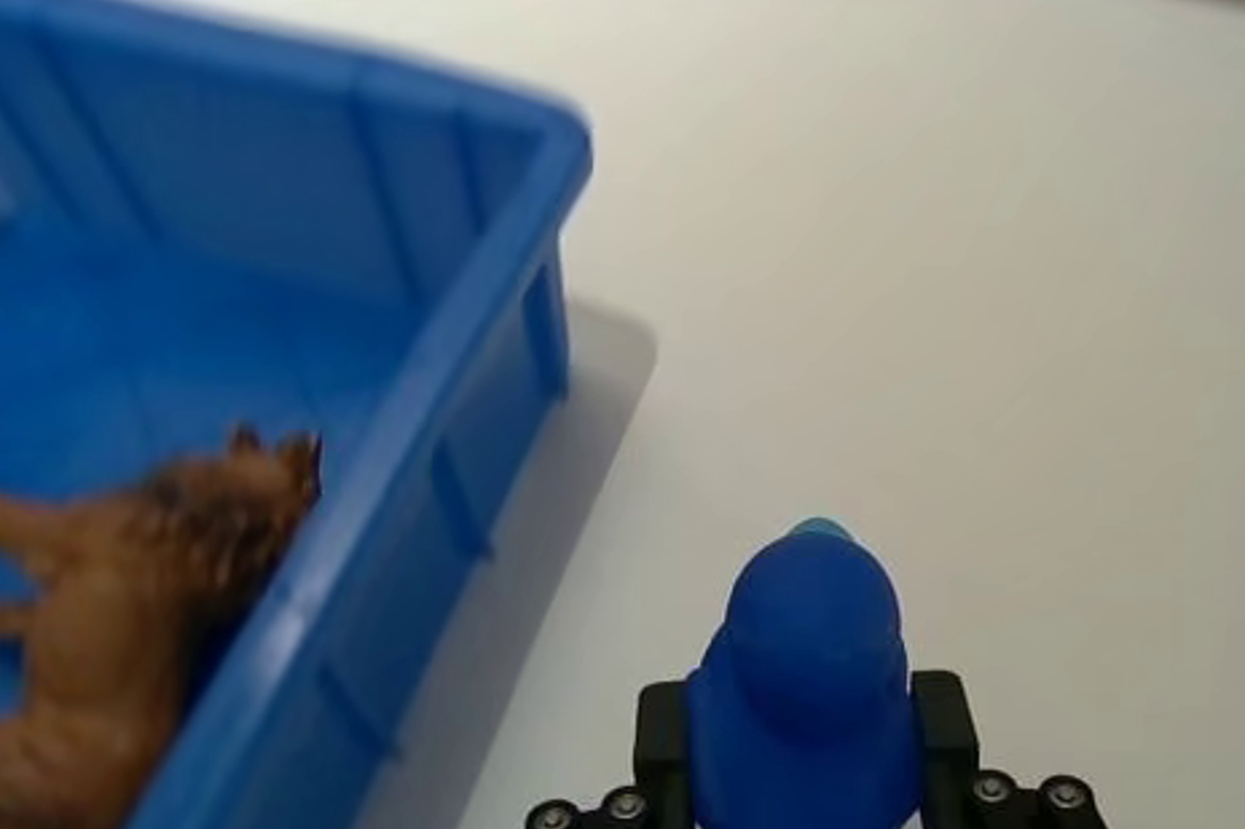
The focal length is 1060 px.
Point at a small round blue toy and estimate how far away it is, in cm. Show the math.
Position in the image: (795, 693)
Opposite edges: (691, 734), (910, 716)
Size in the image = sqrt((910 - 691)^2 + (734 - 716)^2) = 220 px
Actual size ≈ 3.3 cm
Distance = focal length * actual size / size in the image = 1060 * 3.3 / 220 = 15.9 cm
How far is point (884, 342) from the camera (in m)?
0.290
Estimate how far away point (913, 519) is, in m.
0.258
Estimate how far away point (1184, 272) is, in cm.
31.3
